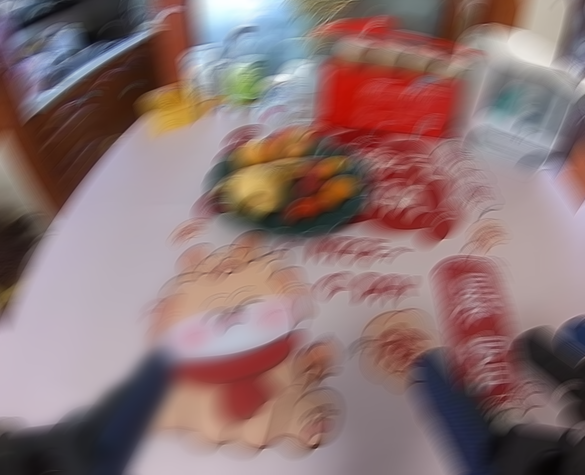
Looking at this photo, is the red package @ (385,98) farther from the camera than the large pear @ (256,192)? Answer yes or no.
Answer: Yes
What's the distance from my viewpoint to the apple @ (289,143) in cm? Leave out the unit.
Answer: 48.1
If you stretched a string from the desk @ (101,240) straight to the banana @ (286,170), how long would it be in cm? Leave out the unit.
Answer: 30.4
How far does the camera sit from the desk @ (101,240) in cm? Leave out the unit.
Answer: 41.2
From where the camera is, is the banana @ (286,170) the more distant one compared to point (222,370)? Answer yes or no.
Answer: Yes
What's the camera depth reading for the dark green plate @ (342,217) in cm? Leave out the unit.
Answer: 42.2
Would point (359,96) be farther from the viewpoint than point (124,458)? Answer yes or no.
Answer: Yes
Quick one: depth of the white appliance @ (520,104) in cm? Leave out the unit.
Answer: 48.4
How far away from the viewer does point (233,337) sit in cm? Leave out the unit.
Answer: 32.1
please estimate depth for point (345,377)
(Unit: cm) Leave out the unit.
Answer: 29.4
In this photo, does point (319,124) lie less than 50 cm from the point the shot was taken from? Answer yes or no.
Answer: No
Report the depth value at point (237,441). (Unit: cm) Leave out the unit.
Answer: 24.8
